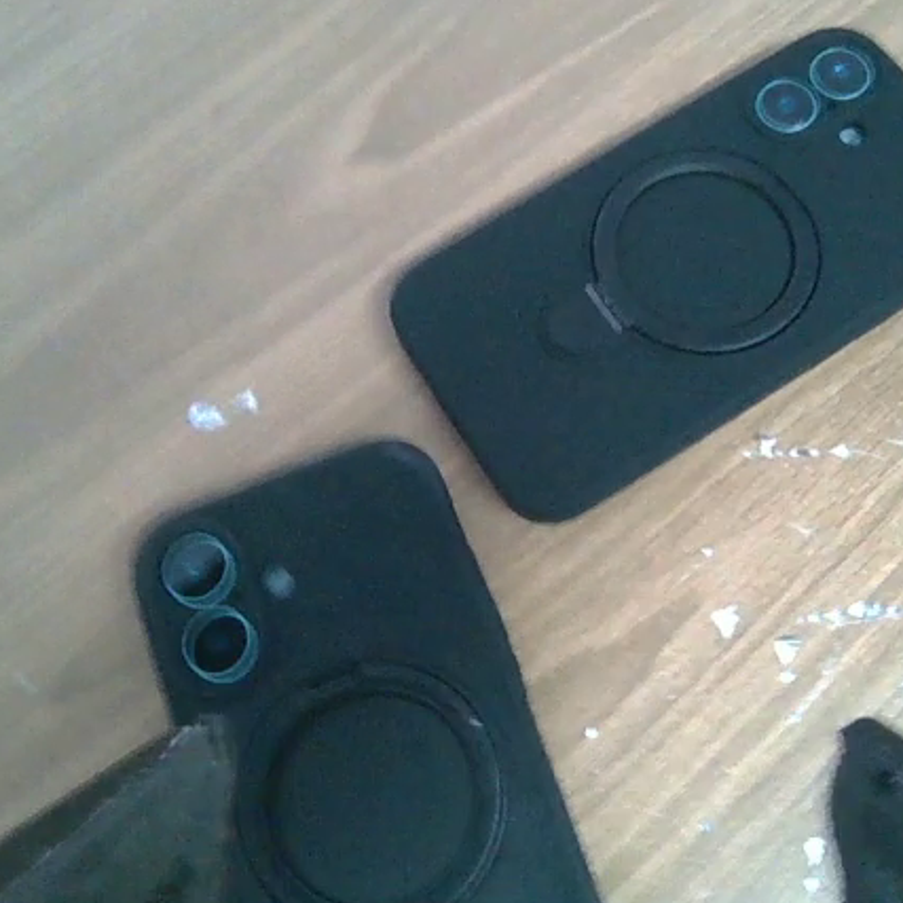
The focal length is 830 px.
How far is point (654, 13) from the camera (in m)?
0.236
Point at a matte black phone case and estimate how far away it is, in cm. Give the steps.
Location: (696, 267)
Opposite edges: (626, 141), (779, 386)
Size in the image = √((779 − 626)² + (386 − 141)²) = 289 px
Actual size ≈ 7.5 cm
Distance from the camera = focal length × actual size / size in the image = 830 × 7.5 / 289 = 21.5 cm
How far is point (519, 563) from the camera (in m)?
0.199
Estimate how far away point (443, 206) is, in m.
0.223
